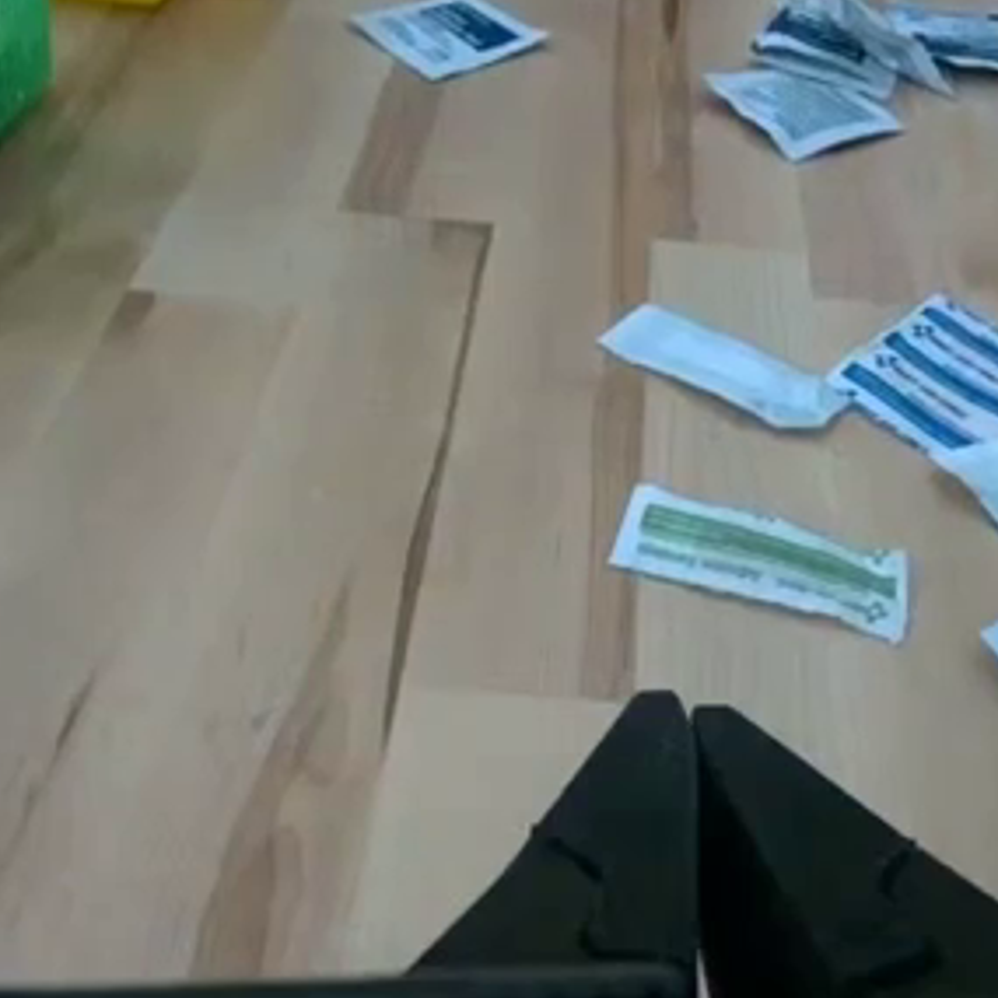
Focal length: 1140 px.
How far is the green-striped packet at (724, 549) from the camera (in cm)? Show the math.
Actual size ≈ 6.0 cm
Edges: (624, 522), (904, 599)
Apparent size = sqrt((904 - 624)^2 + (599 - 522)^2) = 290 px
Distance from the camera = focal length * actual size / apparent size = 1140 * 6.0 / 290 = 23.6 cm
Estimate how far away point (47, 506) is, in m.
0.23
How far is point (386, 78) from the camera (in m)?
0.36
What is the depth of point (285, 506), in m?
0.24
